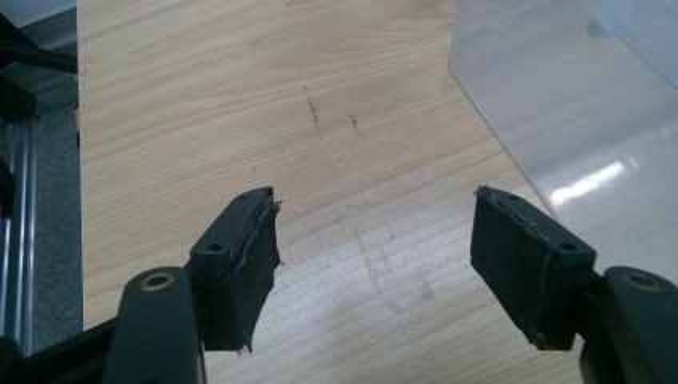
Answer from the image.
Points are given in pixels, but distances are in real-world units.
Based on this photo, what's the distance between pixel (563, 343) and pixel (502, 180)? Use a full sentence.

In the real scene, pixel (563, 343) and pixel (502, 180) are separated by 11.6 centimeters, point to point.

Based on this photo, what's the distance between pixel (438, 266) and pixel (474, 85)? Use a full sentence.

In the real scene, pixel (438, 266) and pixel (474, 85) are separated by 10.0 centimeters, point to point.

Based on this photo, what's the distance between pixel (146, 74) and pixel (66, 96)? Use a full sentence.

In the real scene, pixel (146, 74) and pixel (66, 96) are separated by 117.5 centimeters, point to point.

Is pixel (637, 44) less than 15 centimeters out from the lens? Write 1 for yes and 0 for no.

1

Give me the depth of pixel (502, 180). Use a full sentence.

Relative to the camera, pixel (502, 180) sits at a depth of 17.8 centimeters.

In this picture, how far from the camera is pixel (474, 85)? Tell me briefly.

The camera sees pixel (474, 85) at a depth of 19.0 centimeters.

